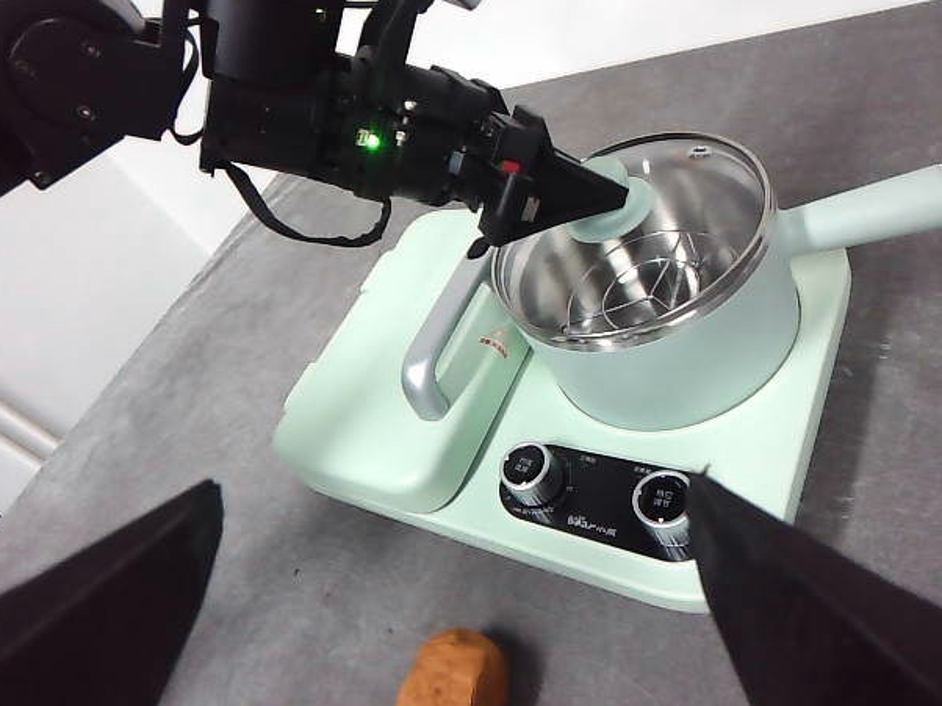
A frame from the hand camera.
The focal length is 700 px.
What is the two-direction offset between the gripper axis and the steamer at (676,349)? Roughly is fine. Shift 0.11 m right and 0.06 m down.
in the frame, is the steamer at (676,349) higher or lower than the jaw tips In the frame, the steamer at (676,349) appears higher than the jaw tips.
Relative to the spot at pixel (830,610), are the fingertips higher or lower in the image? The fingertips are higher in the image.
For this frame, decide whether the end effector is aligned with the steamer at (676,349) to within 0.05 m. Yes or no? no
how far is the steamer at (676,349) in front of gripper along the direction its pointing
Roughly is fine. Estimated 0.22 m.
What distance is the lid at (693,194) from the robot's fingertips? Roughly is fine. Roughly 0.33 m.
